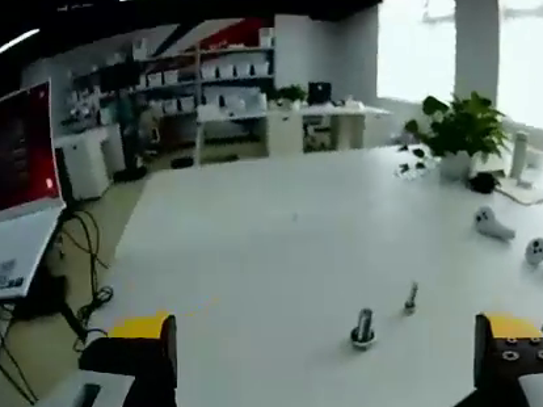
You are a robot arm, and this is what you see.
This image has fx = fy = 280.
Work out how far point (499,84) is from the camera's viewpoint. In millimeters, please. about 1881mm
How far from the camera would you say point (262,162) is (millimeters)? about 1230mm
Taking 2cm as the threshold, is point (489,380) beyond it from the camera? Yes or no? yes
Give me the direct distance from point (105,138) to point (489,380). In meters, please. about 4.178m
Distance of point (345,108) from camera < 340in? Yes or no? yes
